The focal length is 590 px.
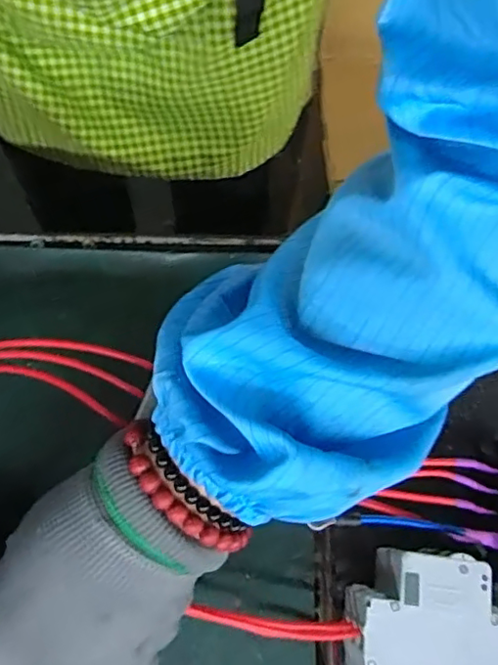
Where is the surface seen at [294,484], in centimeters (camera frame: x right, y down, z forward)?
(1.5, 5.1, 19.8)

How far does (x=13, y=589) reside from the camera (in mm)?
230

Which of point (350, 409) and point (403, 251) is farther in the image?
point (350, 409)

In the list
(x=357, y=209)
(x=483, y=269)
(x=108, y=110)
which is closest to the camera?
(x=483, y=269)

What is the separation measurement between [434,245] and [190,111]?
451 mm

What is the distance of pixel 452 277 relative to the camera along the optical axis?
185 mm

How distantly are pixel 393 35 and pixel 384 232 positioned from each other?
2.43 inches

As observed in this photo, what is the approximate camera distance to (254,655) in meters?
0.32

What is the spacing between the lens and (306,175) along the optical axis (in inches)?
40.73

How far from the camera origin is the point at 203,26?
48.8 cm

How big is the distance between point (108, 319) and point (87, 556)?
0.608ft

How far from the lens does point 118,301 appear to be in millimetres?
388

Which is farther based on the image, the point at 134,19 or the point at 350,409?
the point at 134,19

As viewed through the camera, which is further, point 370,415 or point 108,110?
point 108,110

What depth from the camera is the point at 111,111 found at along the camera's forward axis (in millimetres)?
584

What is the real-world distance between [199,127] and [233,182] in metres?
0.17

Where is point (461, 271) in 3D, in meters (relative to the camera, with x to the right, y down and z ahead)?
(0.066, -0.019, 0.186)

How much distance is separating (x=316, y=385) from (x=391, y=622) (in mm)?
152

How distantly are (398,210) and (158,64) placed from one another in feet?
1.40

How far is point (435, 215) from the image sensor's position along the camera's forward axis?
184mm

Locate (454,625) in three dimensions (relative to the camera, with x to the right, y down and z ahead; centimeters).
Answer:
(10.0, 14.2, 28.8)

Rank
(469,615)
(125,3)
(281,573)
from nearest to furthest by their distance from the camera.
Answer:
(469,615)
(281,573)
(125,3)

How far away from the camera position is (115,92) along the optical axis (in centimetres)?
57.4
